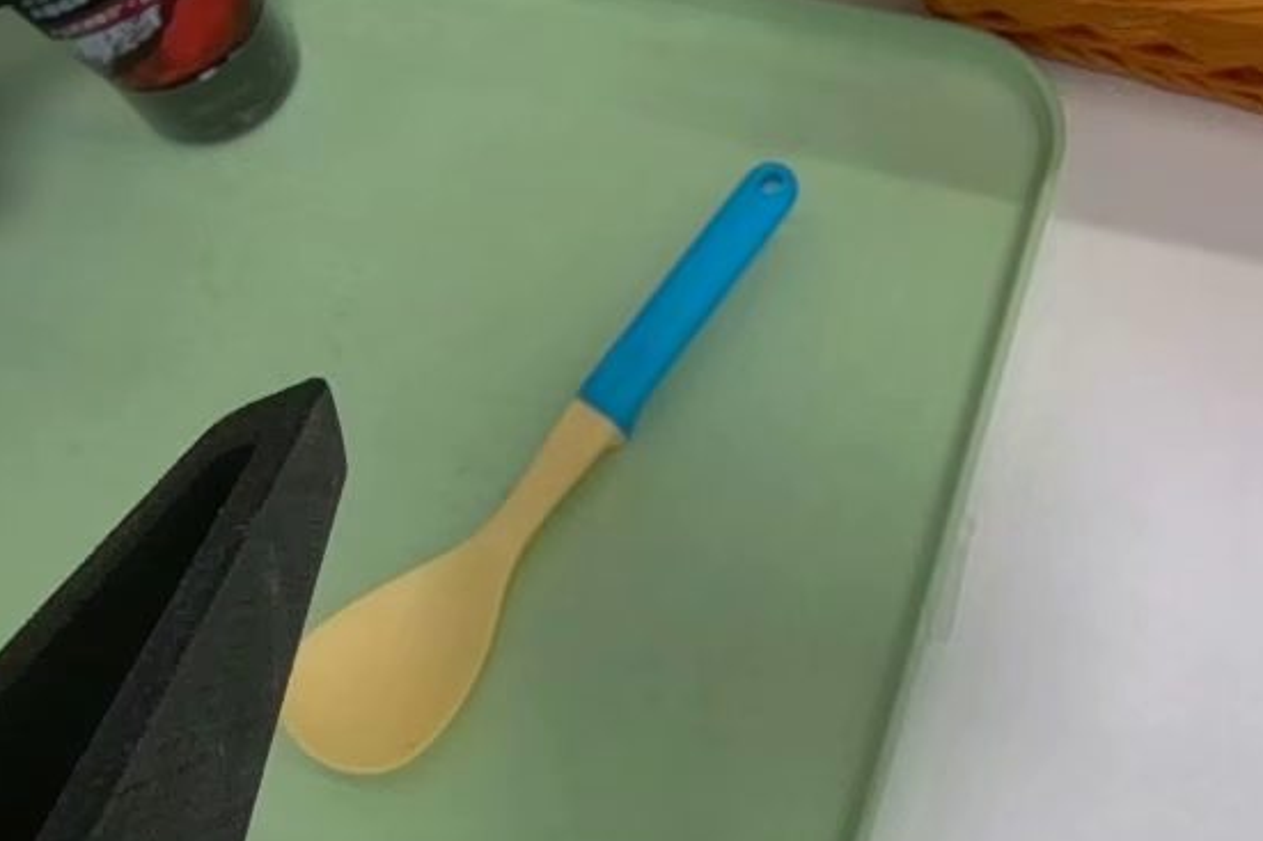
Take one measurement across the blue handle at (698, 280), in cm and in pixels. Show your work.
Real span ~ 7.8 cm
Opposite edges: (603, 414), (782, 165)
Apparent span = sqrt((782 - 603)**2 + (414 - 165)**2) = 307 px
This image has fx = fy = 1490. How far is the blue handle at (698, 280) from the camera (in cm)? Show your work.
Distance = focal length * real span / apparent span = 1490 * 7.8 / 307 = 37.9 cm
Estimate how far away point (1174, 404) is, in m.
0.361
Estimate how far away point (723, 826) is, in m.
0.335
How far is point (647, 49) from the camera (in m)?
0.410
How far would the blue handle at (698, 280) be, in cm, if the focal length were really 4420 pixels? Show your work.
Distance = focal length * real span / apparent span = 4420 * 7.8 / 307 = 112.3 cm
